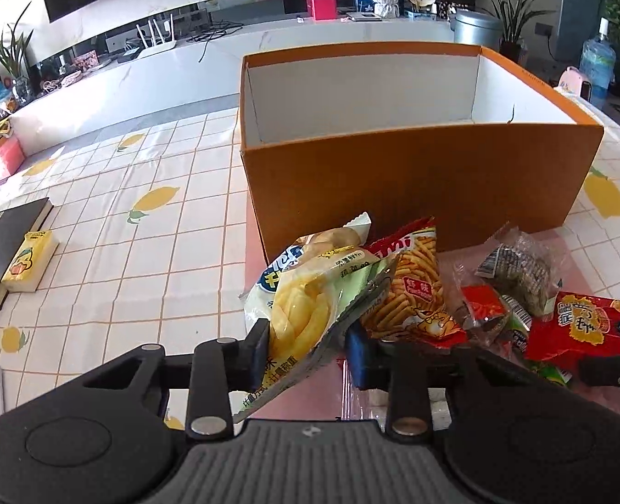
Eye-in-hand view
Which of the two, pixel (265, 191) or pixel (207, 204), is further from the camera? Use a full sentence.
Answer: Comparing how far pixel (265, 191) and pixel (207, 204) are from the camera, the farther is pixel (207, 204).
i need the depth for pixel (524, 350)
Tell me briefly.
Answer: The picture puts pixel (524, 350) at a depth of 0.178 m.
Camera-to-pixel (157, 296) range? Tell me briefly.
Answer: The distance between the lens and pixel (157, 296) is 0.261 m.
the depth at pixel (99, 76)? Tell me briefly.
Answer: The camera is separated from pixel (99, 76) by 1.287 m.
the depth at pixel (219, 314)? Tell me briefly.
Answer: From the lens, pixel (219, 314) is about 0.246 m away.
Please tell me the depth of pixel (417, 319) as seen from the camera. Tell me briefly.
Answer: The distance between the lens and pixel (417, 319) is 0.175 m.
